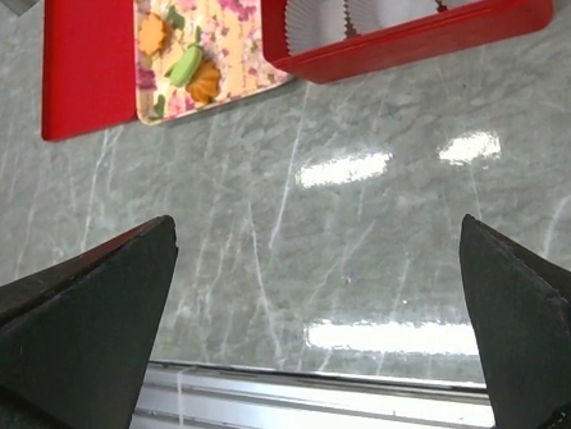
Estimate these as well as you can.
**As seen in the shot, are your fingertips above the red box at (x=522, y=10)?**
No.

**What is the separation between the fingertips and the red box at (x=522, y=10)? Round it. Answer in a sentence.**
The red box at (x=522, y=10) sits 9 inches from the gripper's fingertips.

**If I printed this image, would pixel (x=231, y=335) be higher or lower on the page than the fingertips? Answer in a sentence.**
Pixel (x=231, y=335) is lower in the image.

